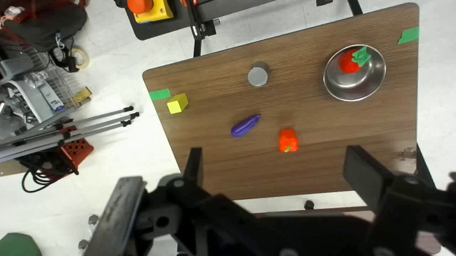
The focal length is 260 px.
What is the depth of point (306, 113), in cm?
64.3
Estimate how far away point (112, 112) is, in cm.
153.2
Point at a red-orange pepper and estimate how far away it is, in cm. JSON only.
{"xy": [288, 140], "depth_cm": 63.4}
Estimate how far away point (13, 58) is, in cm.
131.4
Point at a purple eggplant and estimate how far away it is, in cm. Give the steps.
Pixel: (245, 125)
Edges: (231, 135), (260, 115)
Size in pixels = sqrt((260 - 231)**2 + (135 - 115)**2) = 35 px
Physical size ~ 8.9 cm
Depth = focal length * physical size / size in pixels = 260 * 8.9 / 35 = 66.1 cm
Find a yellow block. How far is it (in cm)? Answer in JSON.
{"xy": [177, 103], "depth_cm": 63.5}
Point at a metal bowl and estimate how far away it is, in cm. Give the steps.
Pixel: (354, 90)
Edges: (339, 50), (370, 95)
Size in pixels = sqrt((370 - 339)**2 + (95 - 50)**2) = 55 px
Physical size ~ 12.2 cm
Depth = focal length * physical size / size in pixels = 260 * 12.2 / 55 = 57.7 cm
